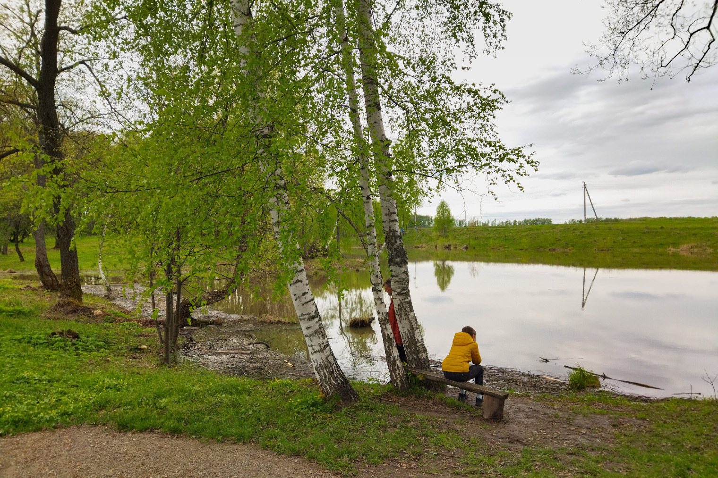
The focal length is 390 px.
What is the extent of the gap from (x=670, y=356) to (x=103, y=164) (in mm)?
16640

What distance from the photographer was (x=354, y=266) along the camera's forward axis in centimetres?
4088

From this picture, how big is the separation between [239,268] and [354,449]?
313 centimetres

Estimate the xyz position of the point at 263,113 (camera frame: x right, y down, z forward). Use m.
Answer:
(-1.35, -1.78, 5.56)

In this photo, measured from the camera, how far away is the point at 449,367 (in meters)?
7.94

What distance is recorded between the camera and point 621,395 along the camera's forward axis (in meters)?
9.62

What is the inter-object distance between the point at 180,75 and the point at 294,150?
236 cm

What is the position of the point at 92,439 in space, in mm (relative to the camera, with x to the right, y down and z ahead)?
(-4040, 3047, 5938)

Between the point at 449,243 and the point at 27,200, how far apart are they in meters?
77.5

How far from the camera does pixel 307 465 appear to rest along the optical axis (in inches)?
210

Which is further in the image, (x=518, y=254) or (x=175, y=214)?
(x=518, y=254)

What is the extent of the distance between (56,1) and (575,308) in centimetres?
2503

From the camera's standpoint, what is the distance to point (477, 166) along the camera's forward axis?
287 inches

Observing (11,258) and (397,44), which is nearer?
(397,44)

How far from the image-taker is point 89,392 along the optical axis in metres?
7.43

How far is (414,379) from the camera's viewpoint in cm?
840

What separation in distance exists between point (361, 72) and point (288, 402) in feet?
20.7

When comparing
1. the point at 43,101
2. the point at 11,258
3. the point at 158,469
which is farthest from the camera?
the point at 11,258

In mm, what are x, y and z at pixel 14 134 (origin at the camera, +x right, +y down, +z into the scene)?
(-6025, -1825, 6840)

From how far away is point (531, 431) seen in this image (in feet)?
21.7

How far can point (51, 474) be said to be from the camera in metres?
4.97

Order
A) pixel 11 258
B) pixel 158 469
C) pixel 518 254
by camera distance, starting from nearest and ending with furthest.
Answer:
pixel 158 469 < pixel 11 258 < pixel 518 254
